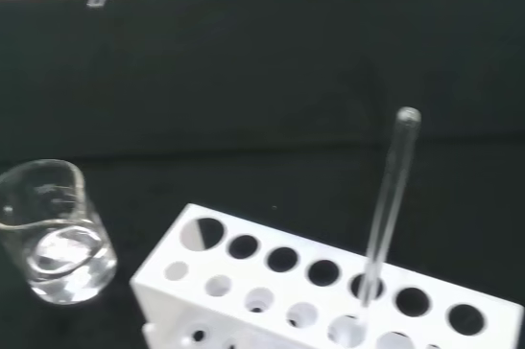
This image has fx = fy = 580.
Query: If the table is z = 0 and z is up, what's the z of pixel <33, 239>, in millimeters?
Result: It's 76 millimetres up.
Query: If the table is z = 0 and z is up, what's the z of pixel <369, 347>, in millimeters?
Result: Its height is 89 millimetres.
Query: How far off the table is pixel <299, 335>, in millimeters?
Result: It's 89 millimetres up.
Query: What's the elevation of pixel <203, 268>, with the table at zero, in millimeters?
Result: It's 88 millimetres up.
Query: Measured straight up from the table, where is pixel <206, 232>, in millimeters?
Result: It's 50 millimetres up.
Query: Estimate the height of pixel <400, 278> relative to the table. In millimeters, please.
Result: It's 88 millimetres up.
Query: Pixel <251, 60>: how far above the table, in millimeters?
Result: It's 0 millimetres up.
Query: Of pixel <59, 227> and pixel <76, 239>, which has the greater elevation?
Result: Pixel <59, 227> is higher.
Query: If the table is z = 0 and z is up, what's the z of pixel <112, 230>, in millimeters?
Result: It's 0 millimetres up.
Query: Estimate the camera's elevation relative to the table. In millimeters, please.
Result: It's 393 millimetres up.
